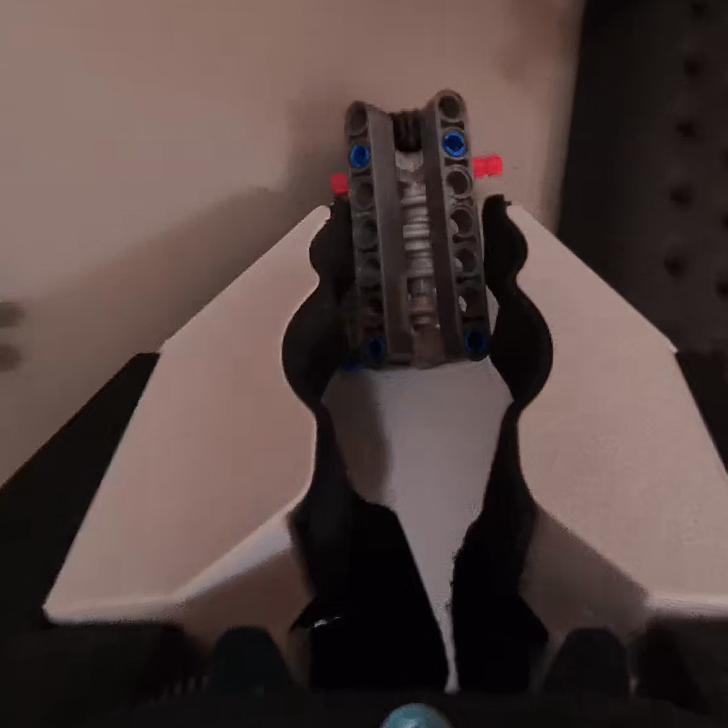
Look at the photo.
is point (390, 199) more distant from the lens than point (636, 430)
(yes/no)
Yes
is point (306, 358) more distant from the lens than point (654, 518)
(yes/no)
Yes
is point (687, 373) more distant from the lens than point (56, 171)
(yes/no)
No
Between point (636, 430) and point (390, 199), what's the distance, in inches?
Around 2.8 inches
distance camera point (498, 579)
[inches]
Around 6.6 inches
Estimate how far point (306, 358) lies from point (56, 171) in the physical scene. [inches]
Around 2.6 inches
